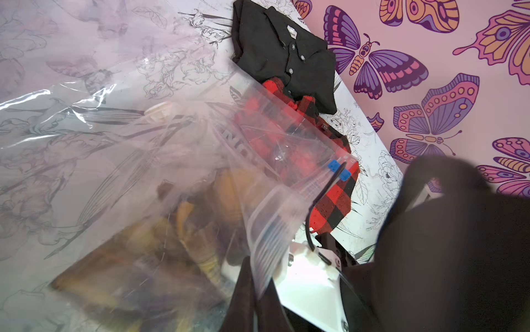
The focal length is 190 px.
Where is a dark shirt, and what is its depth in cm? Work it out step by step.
Location: (271, 54)
Endpoints: (233, 22), (333, 89)
Apparent size = sqrt((333 - 233)**2 + (89 - 22)**2) = 120 px
True size ~ 29.9 cm
Depth = focal length * true size / apparent size = 190 * 29.9 / 120 = 47.3 cm
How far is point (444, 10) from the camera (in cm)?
38.9
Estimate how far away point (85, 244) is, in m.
0.242
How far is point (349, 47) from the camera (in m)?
0.557
